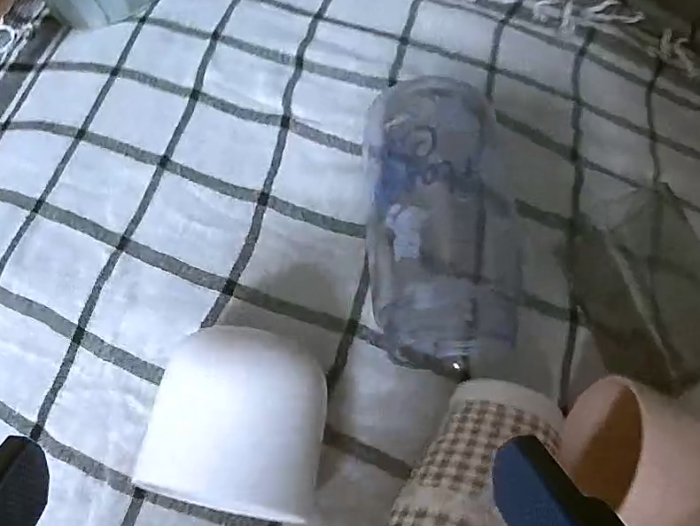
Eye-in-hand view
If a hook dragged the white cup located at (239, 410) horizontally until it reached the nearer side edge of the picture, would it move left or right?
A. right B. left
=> B
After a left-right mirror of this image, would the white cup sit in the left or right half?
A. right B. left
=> A
